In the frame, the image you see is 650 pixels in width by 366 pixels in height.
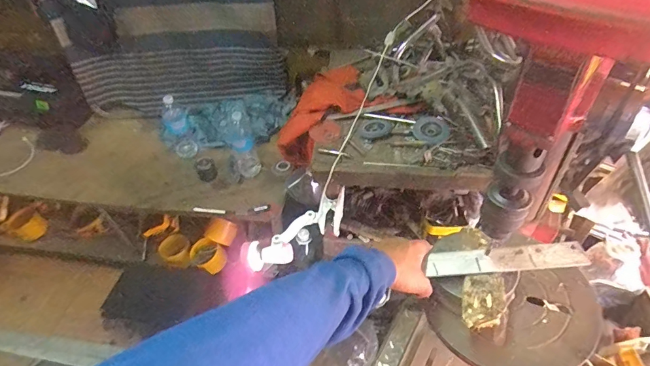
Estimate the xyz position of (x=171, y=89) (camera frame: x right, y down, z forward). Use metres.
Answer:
(-0.590, -0.358, 1.545)

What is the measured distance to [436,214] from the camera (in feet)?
3.764

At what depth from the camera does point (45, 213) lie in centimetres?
157.1

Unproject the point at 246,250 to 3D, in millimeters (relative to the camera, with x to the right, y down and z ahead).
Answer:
(-193, 166, 984)

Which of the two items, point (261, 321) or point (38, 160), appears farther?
point (38, 160)

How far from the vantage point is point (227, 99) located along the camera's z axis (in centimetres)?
153.8

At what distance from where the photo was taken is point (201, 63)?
59.71 inches

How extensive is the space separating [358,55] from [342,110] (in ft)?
1.020

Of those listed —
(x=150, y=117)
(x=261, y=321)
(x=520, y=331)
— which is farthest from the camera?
(x=150, y=117)

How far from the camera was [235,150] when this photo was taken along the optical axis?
1.360 m

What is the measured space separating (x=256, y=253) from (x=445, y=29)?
34.86 inches

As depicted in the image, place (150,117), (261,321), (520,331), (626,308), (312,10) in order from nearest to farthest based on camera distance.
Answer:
(261,321)
(520,331)
(626,308)
(312,10)
(150,117)

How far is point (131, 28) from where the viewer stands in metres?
1.443

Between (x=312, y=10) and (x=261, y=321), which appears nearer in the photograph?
(x=261, y=321)

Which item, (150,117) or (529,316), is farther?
(150,117)

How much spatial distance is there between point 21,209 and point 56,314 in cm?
42.1

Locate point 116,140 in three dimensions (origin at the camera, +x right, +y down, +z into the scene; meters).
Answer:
(-0.816, -0.168, 1.573)

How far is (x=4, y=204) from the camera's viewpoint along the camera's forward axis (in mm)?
1492

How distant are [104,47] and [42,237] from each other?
78.6 cm

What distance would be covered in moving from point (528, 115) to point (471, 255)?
251 millimetres

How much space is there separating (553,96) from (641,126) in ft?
0.280

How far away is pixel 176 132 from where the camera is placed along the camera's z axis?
1418 millimetres

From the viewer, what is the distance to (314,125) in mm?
1087
